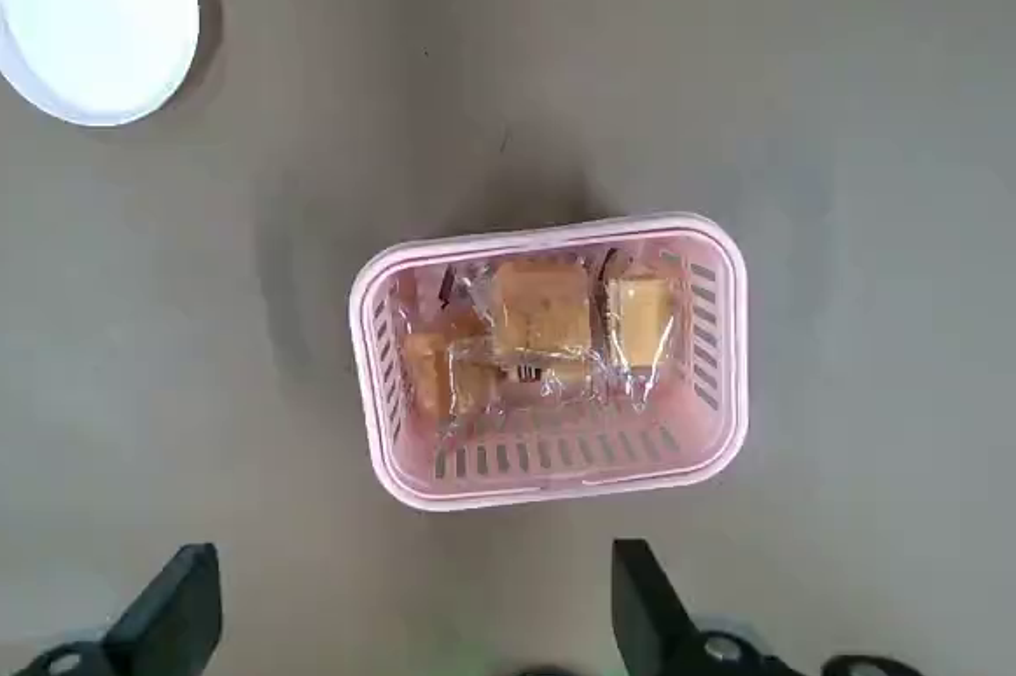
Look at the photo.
Tell me the width of the basket at (420, 462) in the real world. Use centimetres.
26.8 cm.

